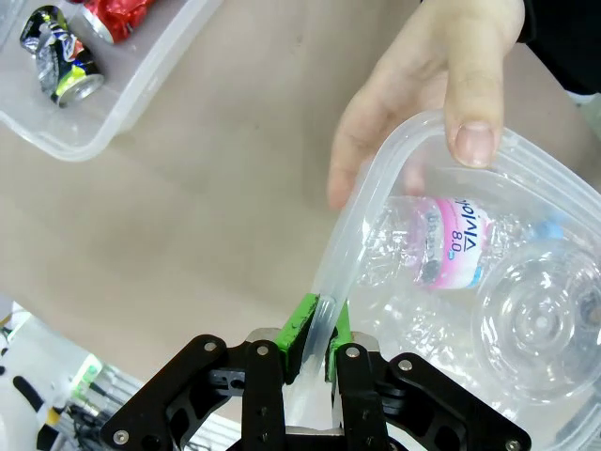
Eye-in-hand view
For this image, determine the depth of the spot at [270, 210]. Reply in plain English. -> The camera is 32.6 cm from the spot at [270, 210].
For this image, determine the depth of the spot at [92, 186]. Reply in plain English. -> The camera is 30.3 cm from the spot at [92, 186].
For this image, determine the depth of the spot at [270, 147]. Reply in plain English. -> The camera is 30.9 cm from the spot at [270, 147].
